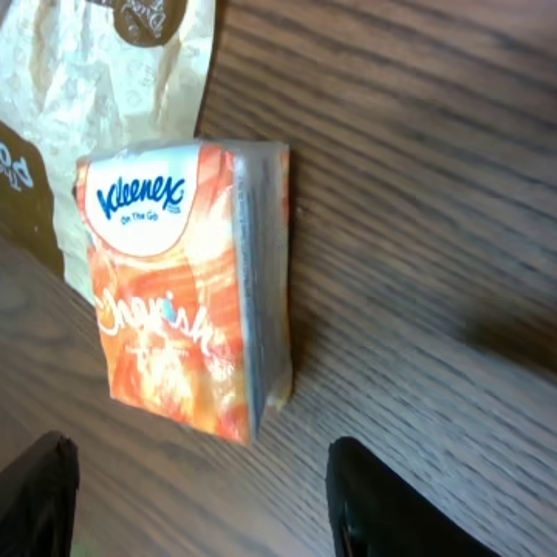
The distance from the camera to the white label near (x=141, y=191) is 4.7 inches.
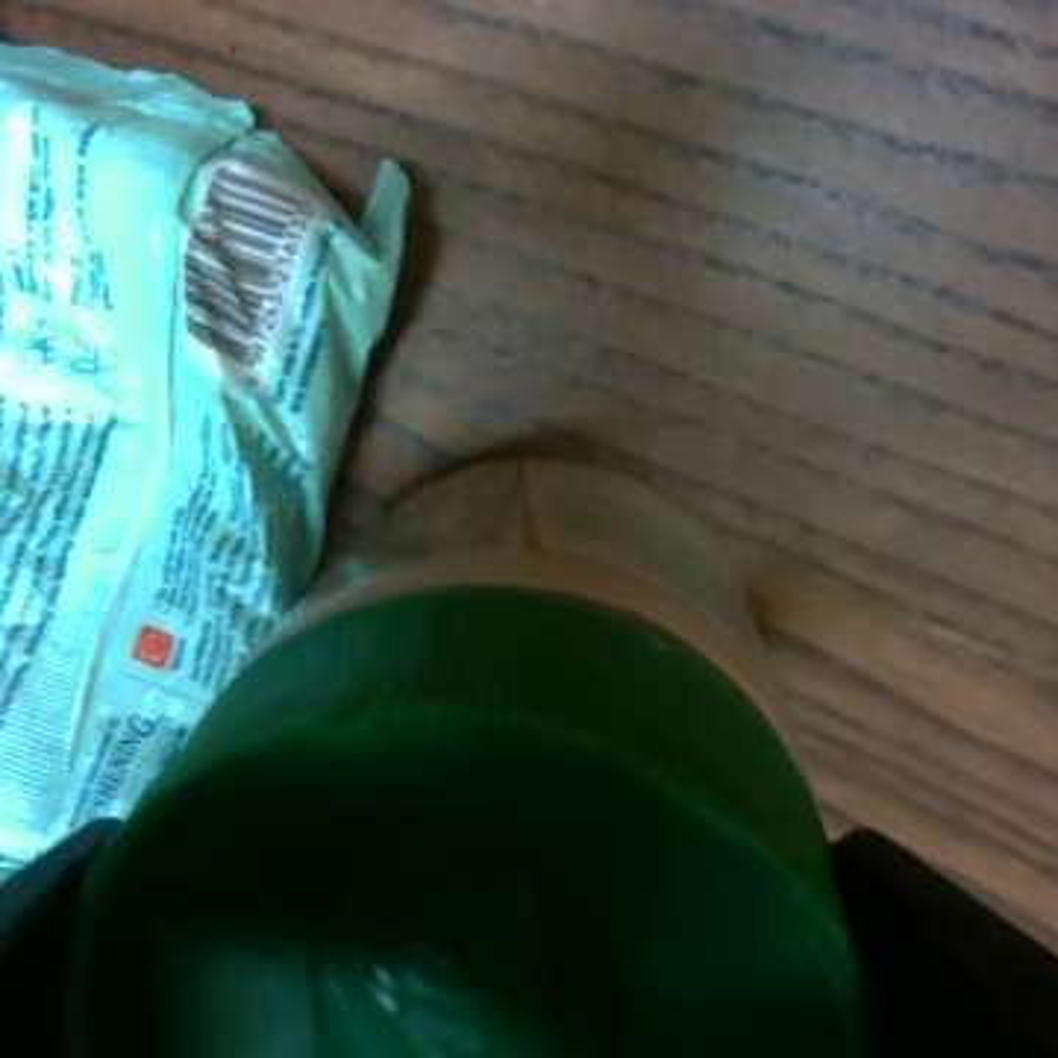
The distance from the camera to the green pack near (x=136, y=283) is 4.8 inches.
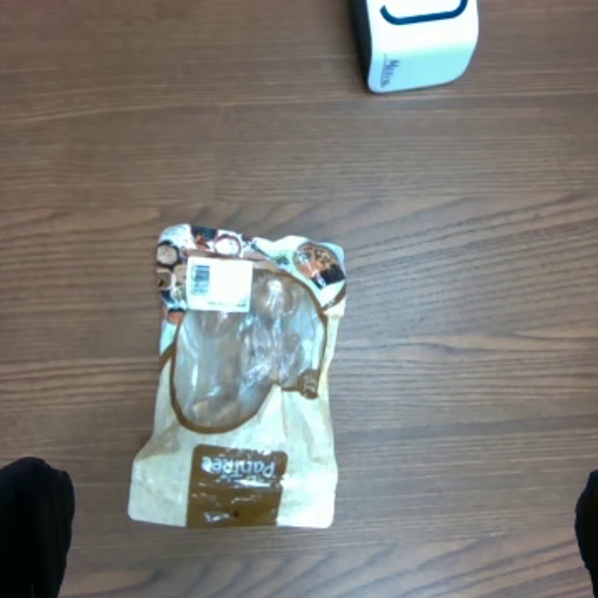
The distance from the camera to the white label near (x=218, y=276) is 16.1 inches.
